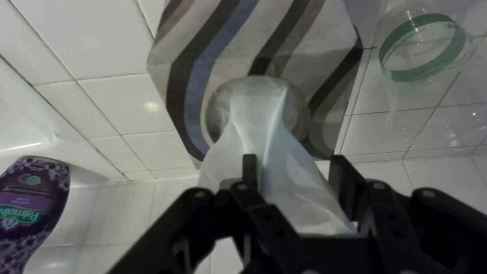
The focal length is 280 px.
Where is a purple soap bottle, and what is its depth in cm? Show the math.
Location: (30, 205)
Edges: (35, 156), (35, 251)
Apparent span = 251 - 156 = 95 px
True span ≈ 14.4 cm
Distance from the camera = focal length * true span / apparent span = 280 * 14.4 / 95 = 42.4 cm
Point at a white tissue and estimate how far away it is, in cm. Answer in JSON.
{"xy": [255, 125], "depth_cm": 16.2}
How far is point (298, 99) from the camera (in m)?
0.17
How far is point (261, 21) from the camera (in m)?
0.16
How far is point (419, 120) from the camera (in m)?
0.39
